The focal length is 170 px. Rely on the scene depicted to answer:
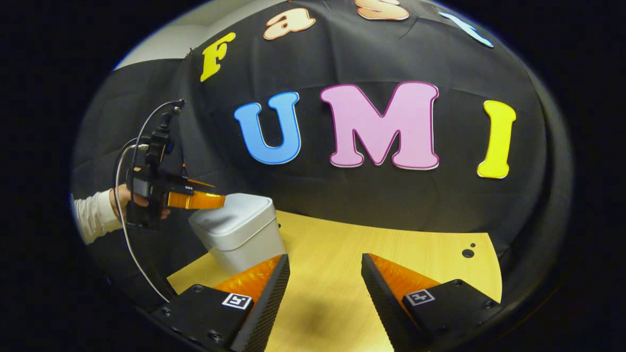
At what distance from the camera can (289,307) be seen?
338 millimetres

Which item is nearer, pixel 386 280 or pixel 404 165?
pixel 386 280

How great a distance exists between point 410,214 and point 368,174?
9.86 inches

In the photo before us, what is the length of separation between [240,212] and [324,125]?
1.290 ft

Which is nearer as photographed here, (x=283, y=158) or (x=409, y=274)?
(x=409, y=274)

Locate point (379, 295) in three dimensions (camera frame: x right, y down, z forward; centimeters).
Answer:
(4.4, 8.8, 7.8)

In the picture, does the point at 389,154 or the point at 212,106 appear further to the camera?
the point at 212,106

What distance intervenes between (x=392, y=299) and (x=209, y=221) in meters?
0.42

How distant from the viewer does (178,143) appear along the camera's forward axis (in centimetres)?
67.6

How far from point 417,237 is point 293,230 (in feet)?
1.79

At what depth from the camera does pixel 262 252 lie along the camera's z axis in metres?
0.40

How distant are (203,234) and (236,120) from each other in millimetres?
559

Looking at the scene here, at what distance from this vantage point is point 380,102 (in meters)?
0.42

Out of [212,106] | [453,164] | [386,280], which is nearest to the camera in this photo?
[386,280]

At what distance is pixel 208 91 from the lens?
0.64 meters

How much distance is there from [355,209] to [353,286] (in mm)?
341

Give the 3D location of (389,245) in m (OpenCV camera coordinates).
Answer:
(0.292, 0.298, 0.545)

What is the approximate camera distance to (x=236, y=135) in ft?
2.30

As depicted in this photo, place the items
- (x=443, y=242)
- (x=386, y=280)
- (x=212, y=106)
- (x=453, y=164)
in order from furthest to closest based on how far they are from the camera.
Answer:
(x=212, y=106) > (x=443, y=242) > (x=453, y=164) > (x=386, y=280)

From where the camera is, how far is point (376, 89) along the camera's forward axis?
0.41 meters

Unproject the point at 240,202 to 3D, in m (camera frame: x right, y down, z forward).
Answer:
(-0.205, 0.081, 0.439)

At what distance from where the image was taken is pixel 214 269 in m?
0.49

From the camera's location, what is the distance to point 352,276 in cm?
43.6
